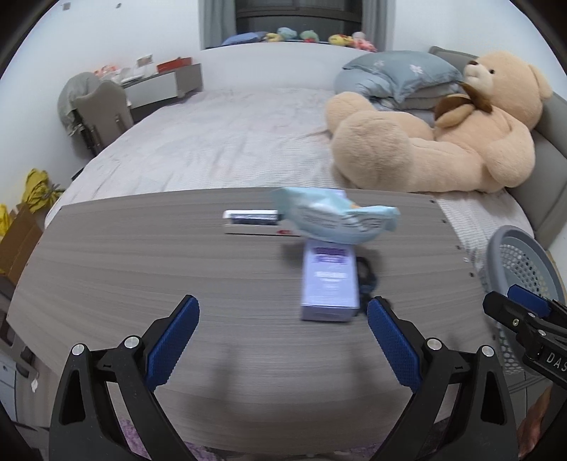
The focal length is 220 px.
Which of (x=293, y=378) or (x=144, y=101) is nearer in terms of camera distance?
(x=293, y=378)

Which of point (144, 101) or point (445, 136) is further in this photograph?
point (144, 101)

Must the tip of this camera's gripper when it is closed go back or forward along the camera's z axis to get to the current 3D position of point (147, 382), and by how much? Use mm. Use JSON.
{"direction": "back", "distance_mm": 80}

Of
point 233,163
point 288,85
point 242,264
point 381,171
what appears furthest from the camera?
point 288,85

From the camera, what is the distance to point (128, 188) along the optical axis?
485mm

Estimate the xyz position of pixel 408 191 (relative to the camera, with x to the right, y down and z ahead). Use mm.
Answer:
(290, -107, 438)

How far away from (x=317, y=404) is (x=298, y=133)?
748 mm

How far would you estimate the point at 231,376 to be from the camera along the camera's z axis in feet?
0.476

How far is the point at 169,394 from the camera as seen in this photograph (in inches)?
5.02

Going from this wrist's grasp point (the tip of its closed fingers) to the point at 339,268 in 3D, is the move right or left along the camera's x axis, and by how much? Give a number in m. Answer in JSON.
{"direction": "right", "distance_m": 0.047}

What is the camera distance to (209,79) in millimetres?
1305

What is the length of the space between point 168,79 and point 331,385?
5.179 feet

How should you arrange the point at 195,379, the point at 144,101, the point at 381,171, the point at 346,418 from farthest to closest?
the point at 144,101, the point at 381,171, the point at 195,379, the point at 346,418

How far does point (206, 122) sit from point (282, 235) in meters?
0.817

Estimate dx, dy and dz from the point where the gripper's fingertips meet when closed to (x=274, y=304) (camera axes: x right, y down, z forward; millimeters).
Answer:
(-9, 26, 60)

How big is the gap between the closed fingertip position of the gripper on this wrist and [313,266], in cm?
5.7

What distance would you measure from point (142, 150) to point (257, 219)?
718 mm

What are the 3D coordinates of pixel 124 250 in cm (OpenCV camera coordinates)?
(-20.9, 1.7, 22.9)

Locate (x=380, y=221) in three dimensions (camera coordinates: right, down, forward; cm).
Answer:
(7.5, -1.2, 15.6)

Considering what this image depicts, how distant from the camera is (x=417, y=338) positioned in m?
0.071

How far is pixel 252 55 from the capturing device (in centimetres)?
118.1

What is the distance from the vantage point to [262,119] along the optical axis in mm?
805

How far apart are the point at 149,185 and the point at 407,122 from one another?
84.7 cm

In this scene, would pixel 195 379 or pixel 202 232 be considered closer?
pixel 195 379

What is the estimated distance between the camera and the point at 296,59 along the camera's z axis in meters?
1.199

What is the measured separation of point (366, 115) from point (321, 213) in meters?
0.305

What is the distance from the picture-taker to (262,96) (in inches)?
44.09
